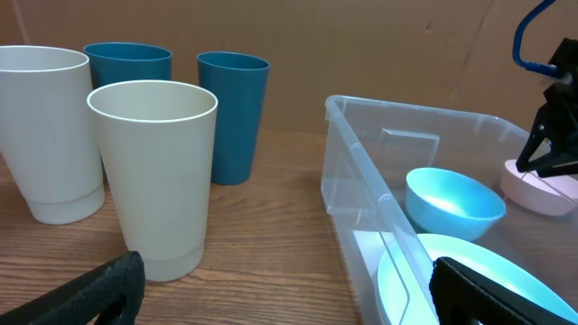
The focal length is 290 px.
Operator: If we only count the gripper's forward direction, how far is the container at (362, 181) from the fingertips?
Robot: 14.2 cm.
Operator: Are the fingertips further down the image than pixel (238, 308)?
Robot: No.
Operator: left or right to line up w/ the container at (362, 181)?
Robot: Right.
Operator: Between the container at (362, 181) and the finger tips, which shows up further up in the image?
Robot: The container at (362, 181).
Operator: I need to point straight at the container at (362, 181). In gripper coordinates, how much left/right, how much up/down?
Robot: Right: 6.0 cm, down: 4.8 cm.
